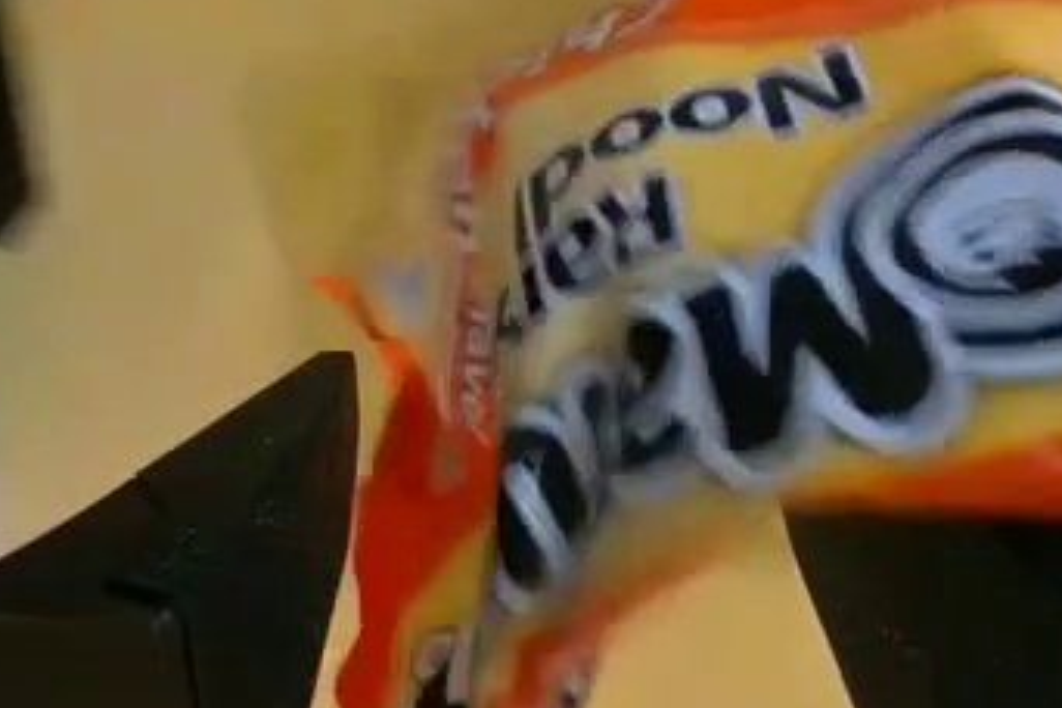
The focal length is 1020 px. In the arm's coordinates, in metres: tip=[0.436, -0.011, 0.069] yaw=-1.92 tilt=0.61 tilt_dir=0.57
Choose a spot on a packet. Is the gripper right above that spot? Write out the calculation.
Packet: at (920, 237)
Where the gripper would land: (590, 413)
Offset right in the image ≈ 0.036 m
Offset up in the image ≈ 0.019 m
Image right, in the arm's axes = (cos(yaw), sin(yaw)) = (cos(-1.92), sin(-1.92)) = (-0.342, -0.940)
Image up, in the arm's axes = (-sin(yaw), cos(yaw)) = (0.940, -0.342)
Move = offset right * image right + offset up * image up = 0.036 * (-0.342, -0.940) + 0.019 * (0.940, -0.342) = (0.006, -0.040) m
Target = tip + move = (0.436, -0.011) + (0.006, -0.040) = (0.442, -0.051) m
Length of the move = sqrt(0.006^2 + (-0.040)^2) = 0.040 m
Lined up (within 0.02 m)? 0.040 >= 0.02, so no
